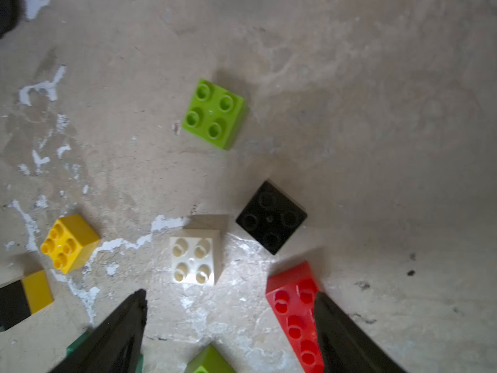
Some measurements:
Prompt: If a laser pointer's dot moved from the lime brick at (217,109) to the yellow square brick at (72,240) on a screen displaying this picture, would it travel right or left?
Response: Left

Prompt: If the photo were cut vertically halfway between the lime brick at (217,109) and the yellow square brick at (72,240), would the lime brick at (217,109) be on the right or left piece?
Response: Right

Prompt: If you index the photo as a matrix with rows counted from the top, does the lime brick at (217,109) sit in an earlier row than the white square brick at (194,245)?
Response: Yes

